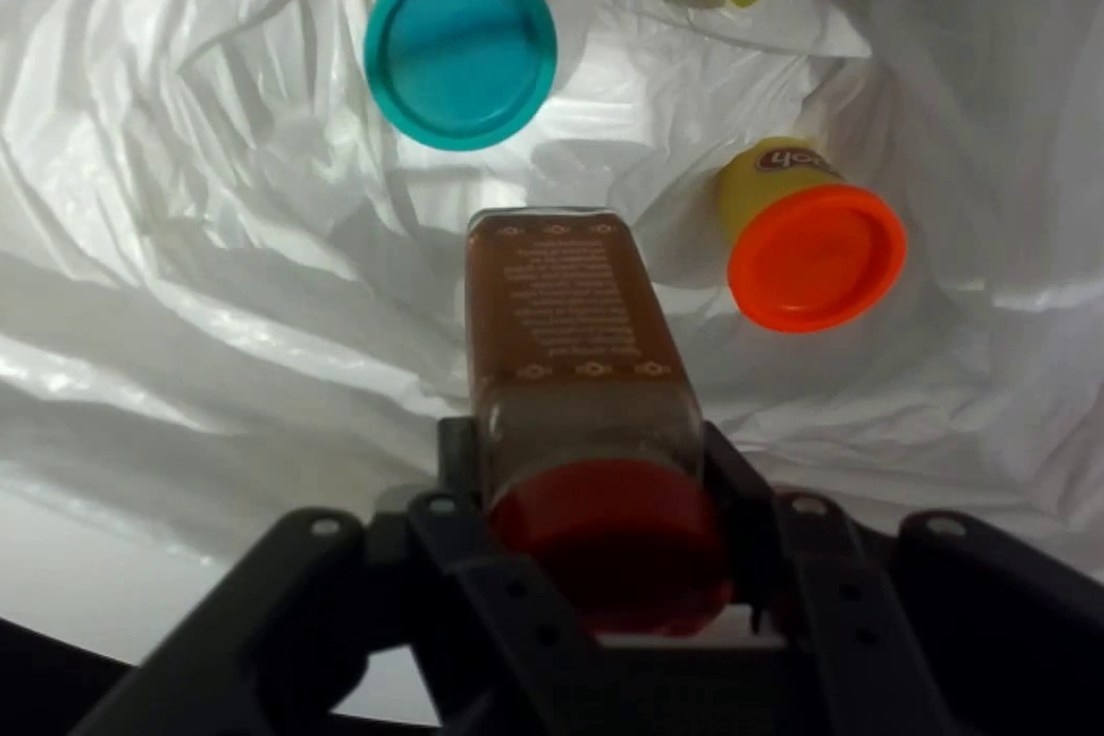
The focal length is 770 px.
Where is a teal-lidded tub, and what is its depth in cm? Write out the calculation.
Position in the image: (463, 64)
Edge pixels: (364, 65), (556, 65)
Span in the image = 556 − 364 = 192 px
Physical span ≈ 5.1 cm
Depth = focal length × physical span ÷ span in the image = 770 × 5.1 ÷ 192 = 20.5 cm
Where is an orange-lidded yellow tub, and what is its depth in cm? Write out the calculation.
Position in the image: (803, 243)
Edge pixels: (798, 137), (827, 330)
Span in the image = √((827 − 798)² + (330 − 137)²) = 195 px
Physical span ≈ 6.6 cm
Depth = focal length × physical span ÷ span in the image = 770 × 6.6 ÷ 195 = 26.1 cm
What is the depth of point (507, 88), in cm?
20.9
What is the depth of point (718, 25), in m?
0.235
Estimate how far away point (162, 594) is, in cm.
49.2
